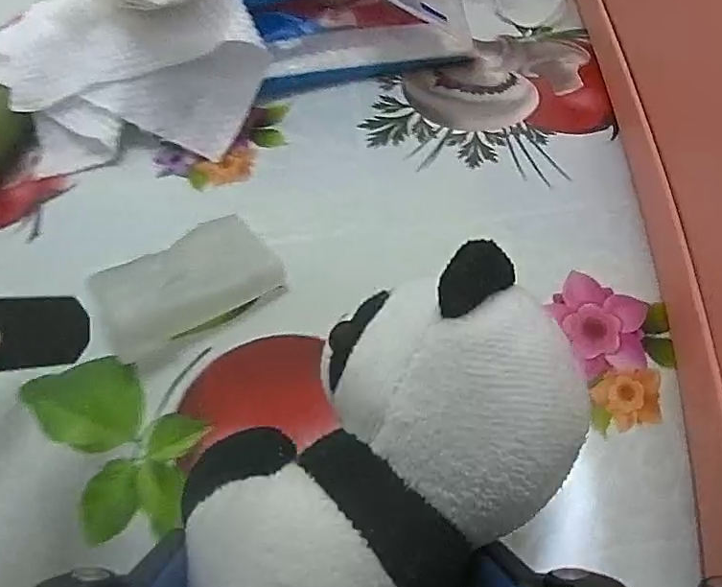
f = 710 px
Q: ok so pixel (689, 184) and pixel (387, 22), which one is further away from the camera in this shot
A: Pixel (387, 22)
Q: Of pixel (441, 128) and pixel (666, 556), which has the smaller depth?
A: Pixel (666, 556)
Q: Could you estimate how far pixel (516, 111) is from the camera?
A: 29 cm
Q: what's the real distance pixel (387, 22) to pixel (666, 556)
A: 24 cm
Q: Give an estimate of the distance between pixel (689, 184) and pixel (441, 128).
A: 12 cm
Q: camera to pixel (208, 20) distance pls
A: 27 cm
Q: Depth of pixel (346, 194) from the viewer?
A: 27 cm
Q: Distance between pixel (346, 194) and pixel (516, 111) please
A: 8 cm
